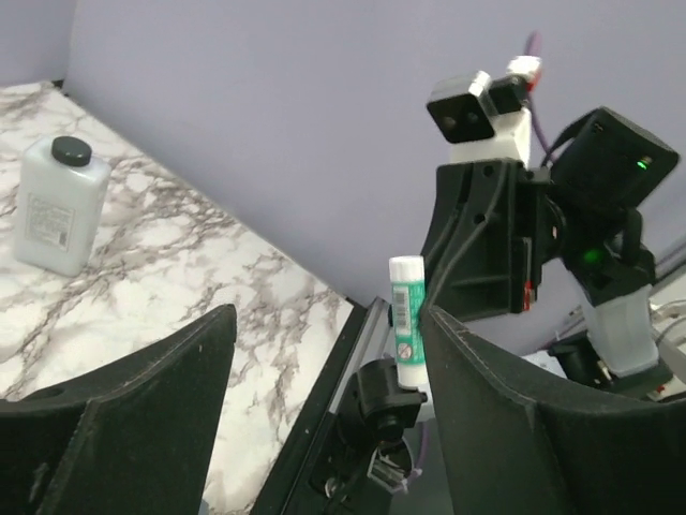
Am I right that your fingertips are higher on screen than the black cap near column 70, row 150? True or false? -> False.
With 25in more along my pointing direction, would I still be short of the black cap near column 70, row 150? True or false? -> False.
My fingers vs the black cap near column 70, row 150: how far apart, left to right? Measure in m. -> 0.279m to the left.
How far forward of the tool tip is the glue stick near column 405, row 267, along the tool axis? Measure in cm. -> 6.5cm.
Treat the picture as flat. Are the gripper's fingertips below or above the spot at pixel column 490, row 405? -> Above.
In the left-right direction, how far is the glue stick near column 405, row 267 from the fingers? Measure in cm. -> 3.9cm to the right.
